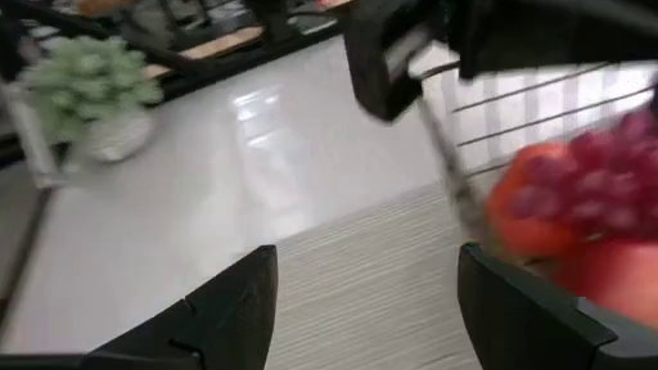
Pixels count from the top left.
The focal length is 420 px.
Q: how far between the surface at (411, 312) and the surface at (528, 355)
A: 22.5 centimeters
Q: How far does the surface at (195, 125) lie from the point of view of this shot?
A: 57.5 centimeters
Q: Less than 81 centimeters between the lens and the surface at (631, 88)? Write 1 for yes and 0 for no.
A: 1
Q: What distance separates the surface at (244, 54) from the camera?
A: 65.1 centimeters
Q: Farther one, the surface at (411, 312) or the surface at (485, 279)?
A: the surface at (411, 312)
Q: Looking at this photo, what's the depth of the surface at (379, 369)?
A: 26.6 centimeters
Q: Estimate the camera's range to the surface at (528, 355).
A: 7.3 centimeters
